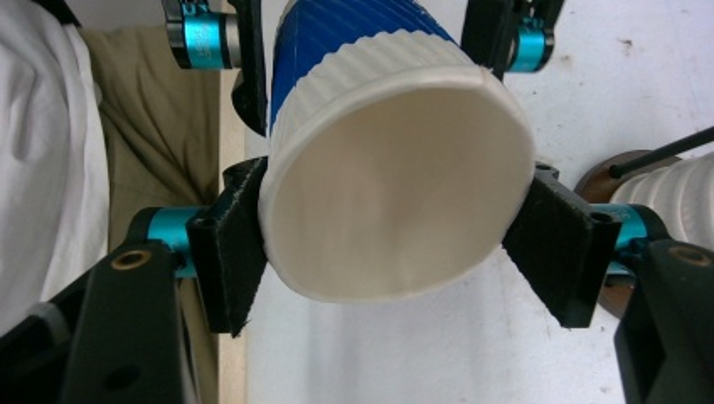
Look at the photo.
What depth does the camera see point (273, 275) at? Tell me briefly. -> 19.7 centimetres.
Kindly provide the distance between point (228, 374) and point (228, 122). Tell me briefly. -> approx 14.0 centimetres
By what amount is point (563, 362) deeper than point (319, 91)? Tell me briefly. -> Estimated 12.6 centimetres.
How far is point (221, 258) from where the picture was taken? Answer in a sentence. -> It's about 7.2 centimetres away.
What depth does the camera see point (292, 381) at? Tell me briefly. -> Around 18.7 centimetres.
